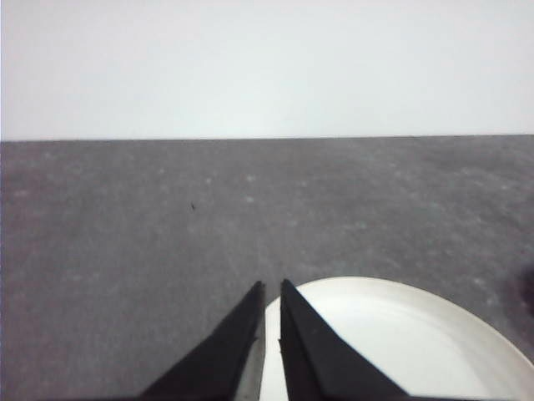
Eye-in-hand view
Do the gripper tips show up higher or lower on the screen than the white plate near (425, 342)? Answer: higher
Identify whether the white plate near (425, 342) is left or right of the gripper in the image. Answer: right
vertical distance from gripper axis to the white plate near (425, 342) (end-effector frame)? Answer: down 0.138 metres
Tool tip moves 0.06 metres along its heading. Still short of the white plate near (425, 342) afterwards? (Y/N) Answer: Y
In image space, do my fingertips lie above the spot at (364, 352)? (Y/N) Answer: Y
